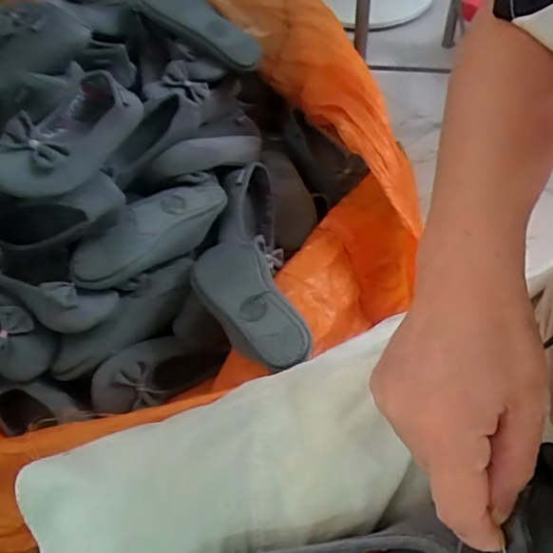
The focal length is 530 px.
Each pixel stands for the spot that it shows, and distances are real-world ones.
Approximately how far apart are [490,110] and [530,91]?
22 mm

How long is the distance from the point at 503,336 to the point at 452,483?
0.07m

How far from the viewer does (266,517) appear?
0.997 feet

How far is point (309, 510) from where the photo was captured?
30.5 centimetres

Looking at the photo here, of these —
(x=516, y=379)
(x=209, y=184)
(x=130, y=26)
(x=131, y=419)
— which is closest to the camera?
(x=516, y=379)

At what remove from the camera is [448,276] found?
0.26 m

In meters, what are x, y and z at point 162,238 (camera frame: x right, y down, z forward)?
(-0.157, -0.053, 0.734)

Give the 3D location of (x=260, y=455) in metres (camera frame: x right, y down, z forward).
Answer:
(-0.009, 0.107, 0.318)

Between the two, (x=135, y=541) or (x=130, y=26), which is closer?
(x=135, y=541)

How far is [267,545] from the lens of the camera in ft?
0.99

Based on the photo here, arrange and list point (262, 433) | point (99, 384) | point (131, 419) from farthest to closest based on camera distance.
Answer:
1. point (99, 384)
2. point (131, 419)
3. point (262, 433)

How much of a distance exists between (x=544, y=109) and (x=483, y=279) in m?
0.12

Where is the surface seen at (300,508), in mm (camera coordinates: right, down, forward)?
(14, 133, 305)

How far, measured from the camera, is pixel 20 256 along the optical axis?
2.426 ft

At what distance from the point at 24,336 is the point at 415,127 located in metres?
0.90

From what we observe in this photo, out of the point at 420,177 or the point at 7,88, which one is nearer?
the point at 7,88

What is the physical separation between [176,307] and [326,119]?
38.6cm

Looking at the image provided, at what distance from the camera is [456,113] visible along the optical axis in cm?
32.2

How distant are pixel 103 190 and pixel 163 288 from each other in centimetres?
16.0

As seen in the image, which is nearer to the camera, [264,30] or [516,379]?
[516,379]

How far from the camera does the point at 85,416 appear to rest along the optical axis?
0.69m

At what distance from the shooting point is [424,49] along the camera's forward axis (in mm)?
1480

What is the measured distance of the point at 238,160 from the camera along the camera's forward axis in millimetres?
859
